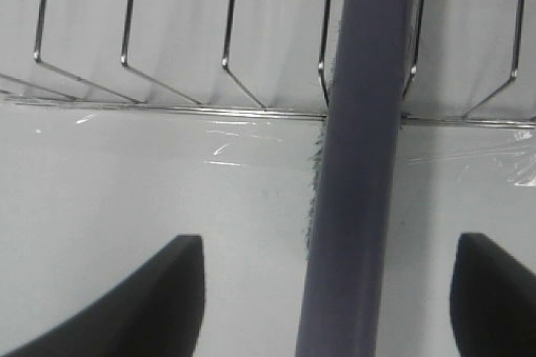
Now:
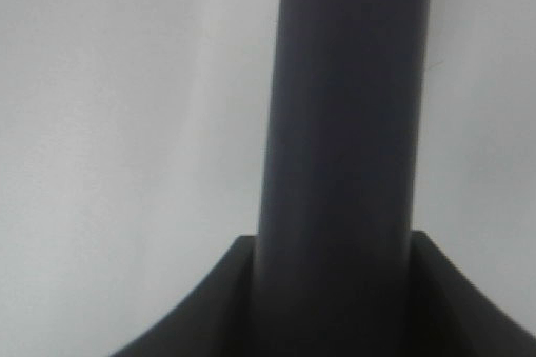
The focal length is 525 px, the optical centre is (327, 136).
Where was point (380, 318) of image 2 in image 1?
moved
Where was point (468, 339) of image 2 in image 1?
on the gripper
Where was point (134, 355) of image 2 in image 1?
on the gripper
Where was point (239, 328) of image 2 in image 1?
on the gripper
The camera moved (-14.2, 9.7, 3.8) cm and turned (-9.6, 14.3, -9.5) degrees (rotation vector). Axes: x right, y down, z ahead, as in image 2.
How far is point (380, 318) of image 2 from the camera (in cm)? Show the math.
In image 1: it moved, so can't triangulate
Depth by eye ~ 9.5 cm
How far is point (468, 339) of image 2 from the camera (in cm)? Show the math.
In image 1: it moves with the camera, so can't triangulate
Depth by eye ~ 7.7 cm
